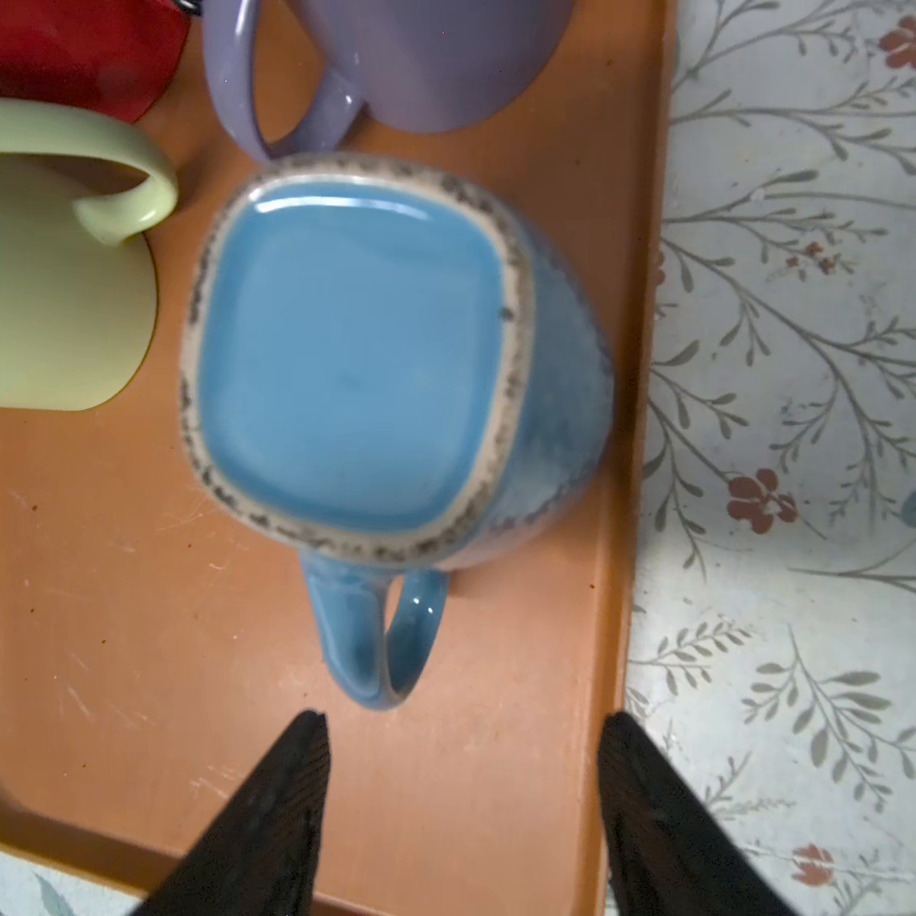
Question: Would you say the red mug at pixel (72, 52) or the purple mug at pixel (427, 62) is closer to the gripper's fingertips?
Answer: the purple mug

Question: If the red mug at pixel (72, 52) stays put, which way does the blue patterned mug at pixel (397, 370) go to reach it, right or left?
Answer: left

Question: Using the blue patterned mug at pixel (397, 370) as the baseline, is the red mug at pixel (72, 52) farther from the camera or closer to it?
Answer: farther

